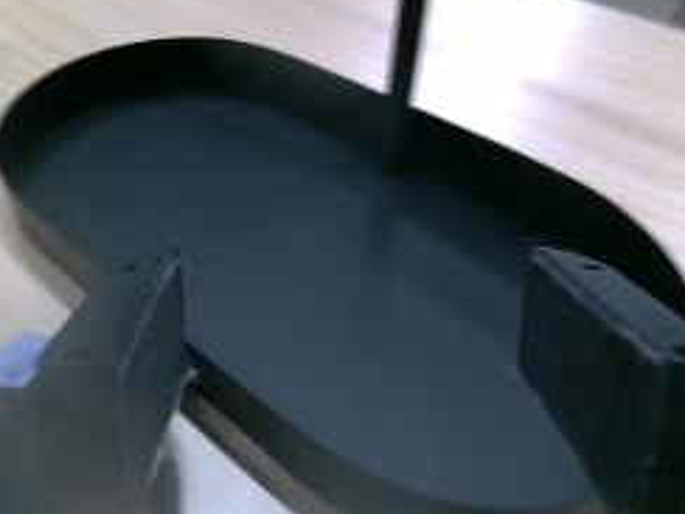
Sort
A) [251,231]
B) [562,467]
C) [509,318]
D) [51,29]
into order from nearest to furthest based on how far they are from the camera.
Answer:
1. [562,467]
2. [509,318]
3. [251,231]
4. [51,29]

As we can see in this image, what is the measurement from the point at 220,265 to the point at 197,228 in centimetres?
2.4

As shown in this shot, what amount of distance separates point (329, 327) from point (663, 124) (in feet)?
0.797

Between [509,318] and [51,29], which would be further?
[51,29]

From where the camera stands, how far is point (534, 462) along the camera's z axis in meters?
0.189

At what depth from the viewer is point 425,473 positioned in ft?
0.602

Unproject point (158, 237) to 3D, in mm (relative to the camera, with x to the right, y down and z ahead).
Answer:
(-76, -8, 248)

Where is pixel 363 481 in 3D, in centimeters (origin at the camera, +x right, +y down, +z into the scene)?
(0.5, 5.7, 15.5)

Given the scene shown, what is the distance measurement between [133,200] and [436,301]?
0.138 metres

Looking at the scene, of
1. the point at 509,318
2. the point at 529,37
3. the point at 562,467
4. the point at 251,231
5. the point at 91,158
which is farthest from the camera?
the point at 529,37

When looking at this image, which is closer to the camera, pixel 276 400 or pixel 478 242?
pixel 276 400

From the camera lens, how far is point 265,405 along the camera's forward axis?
0.536 feet

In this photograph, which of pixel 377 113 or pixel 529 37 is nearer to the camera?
pixel 377 113

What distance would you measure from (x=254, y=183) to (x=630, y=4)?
1.331m

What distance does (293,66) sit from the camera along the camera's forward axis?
0.997ft

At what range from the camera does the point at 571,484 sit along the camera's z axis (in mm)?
185

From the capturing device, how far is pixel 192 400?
19.5 cm

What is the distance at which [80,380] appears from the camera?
6.6 centimetres

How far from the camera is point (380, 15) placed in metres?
0.433

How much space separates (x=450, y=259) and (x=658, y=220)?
10.7cm

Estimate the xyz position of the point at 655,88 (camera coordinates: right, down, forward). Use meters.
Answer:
(0.188, -0.102, 0.379)

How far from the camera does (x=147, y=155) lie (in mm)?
291
